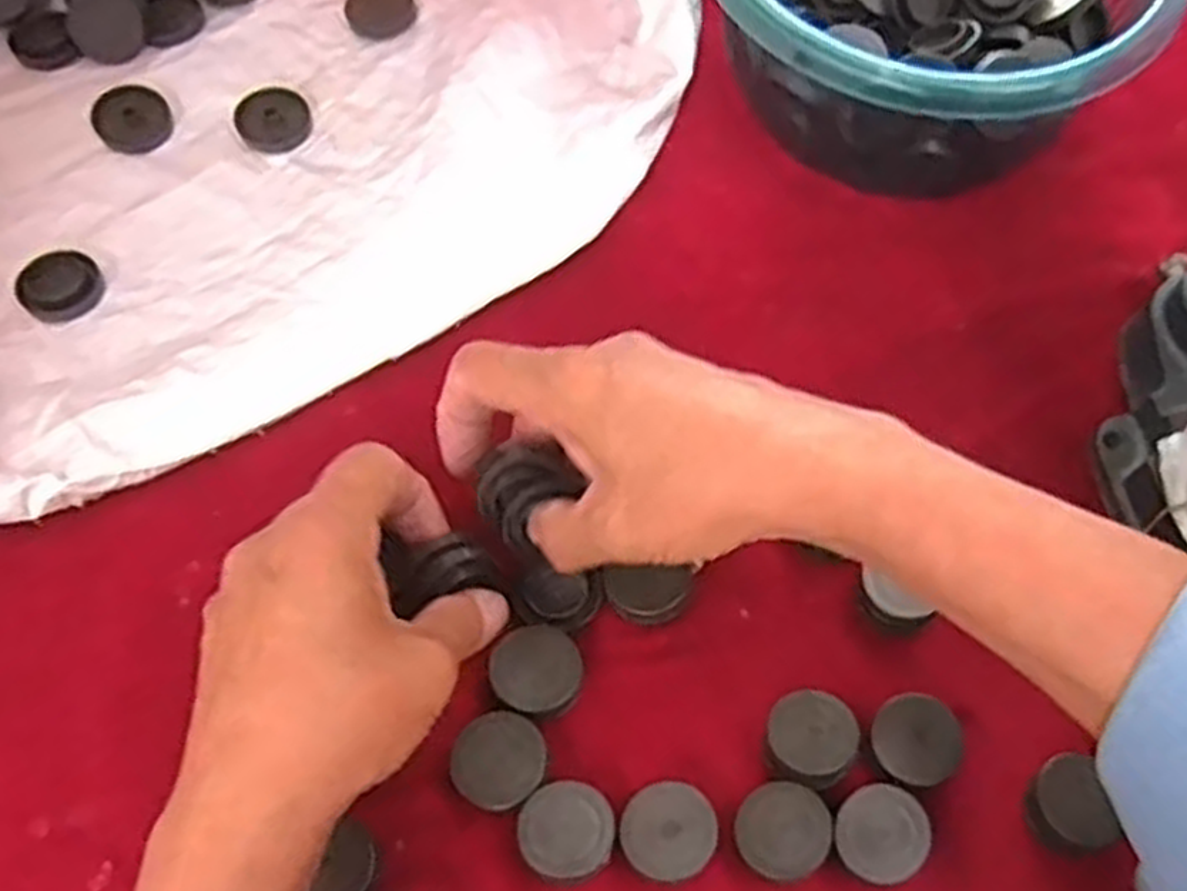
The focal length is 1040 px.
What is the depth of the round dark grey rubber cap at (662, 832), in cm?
36.1
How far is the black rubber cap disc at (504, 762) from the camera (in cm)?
36.7
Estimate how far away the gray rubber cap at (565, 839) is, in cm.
35.8
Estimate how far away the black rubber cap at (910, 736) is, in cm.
38.0
